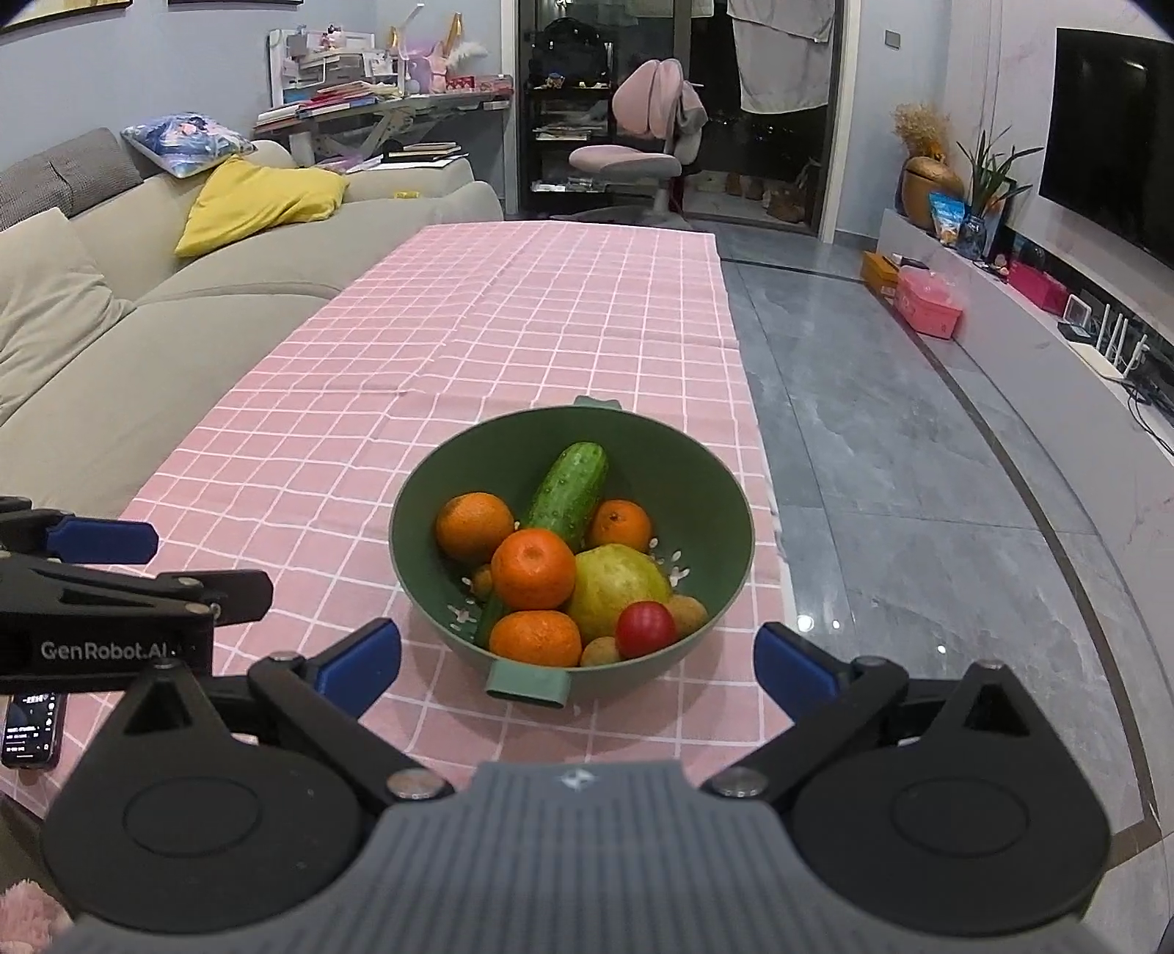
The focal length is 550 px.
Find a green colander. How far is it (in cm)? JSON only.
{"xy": [695, 501], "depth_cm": 33.4}
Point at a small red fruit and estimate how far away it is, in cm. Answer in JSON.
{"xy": [646, 627], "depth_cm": 23.8}
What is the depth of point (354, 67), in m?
1.572
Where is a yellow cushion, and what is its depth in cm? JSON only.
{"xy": [242, 200], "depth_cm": 106.3}
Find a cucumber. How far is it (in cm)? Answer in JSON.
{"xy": [569, 494], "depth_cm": 32.3}
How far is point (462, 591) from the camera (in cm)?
31.7
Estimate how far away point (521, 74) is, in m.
2.126
